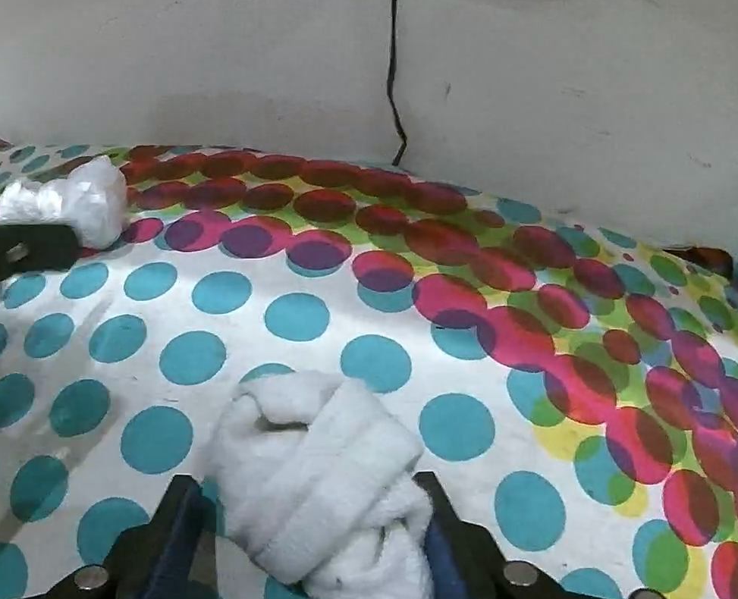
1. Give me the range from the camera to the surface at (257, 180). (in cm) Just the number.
24.0
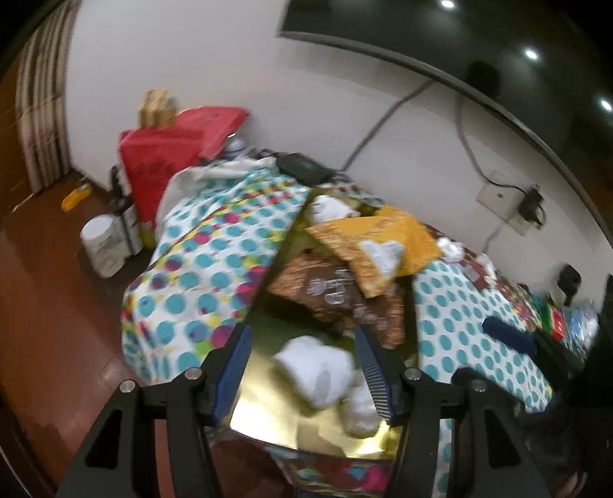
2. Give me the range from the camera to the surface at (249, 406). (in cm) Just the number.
16.7
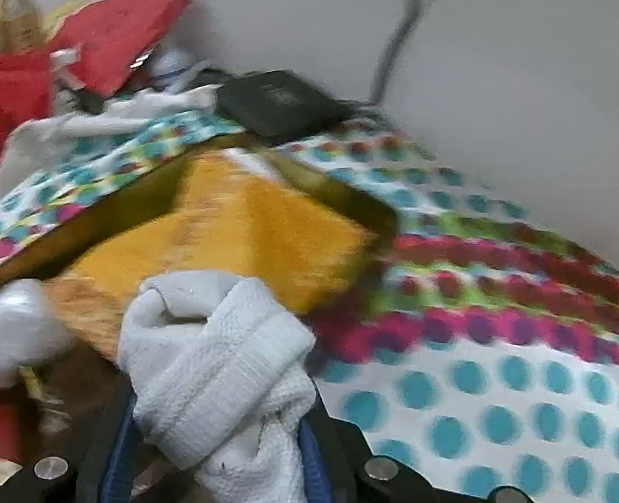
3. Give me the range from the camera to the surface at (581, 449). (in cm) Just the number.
21.1
